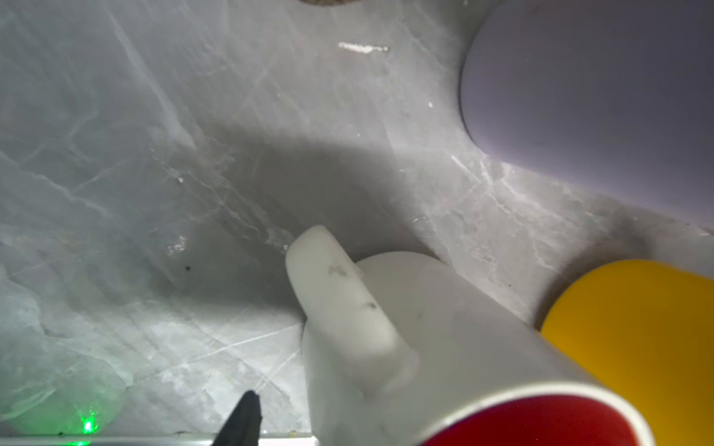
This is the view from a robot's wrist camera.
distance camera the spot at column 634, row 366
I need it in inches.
~5.1 in

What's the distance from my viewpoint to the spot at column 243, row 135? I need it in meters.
~0.111 m

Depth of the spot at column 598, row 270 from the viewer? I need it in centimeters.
~16.0 cm

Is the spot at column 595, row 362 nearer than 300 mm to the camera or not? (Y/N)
Y

